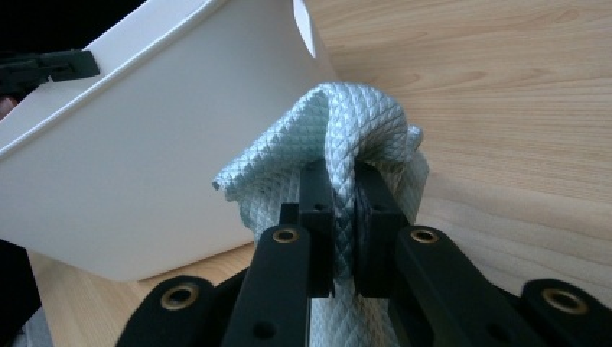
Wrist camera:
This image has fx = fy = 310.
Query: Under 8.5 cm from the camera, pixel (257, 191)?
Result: no
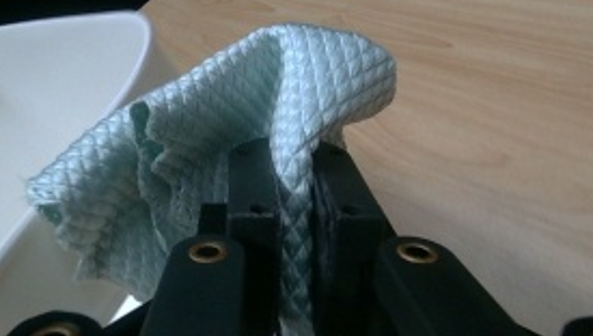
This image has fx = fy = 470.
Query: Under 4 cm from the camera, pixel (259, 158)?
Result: no
